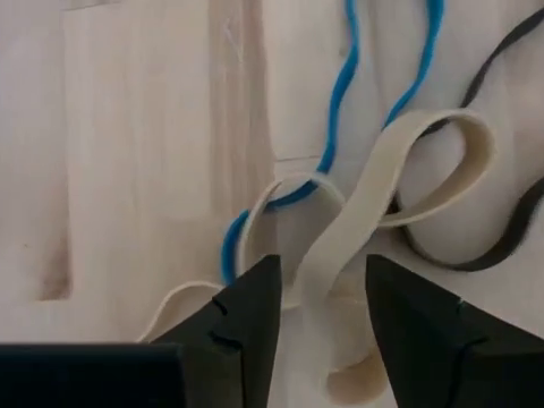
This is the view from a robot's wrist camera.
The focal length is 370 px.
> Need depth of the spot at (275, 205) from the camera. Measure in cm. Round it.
That's 15 cm.
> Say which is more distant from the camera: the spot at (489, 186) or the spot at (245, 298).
the spot at (489, 186)
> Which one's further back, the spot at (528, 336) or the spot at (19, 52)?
The spot at (19, 52), I'd say.
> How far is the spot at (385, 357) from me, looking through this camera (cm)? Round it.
9 cm from the camera.
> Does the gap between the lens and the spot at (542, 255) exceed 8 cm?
yes
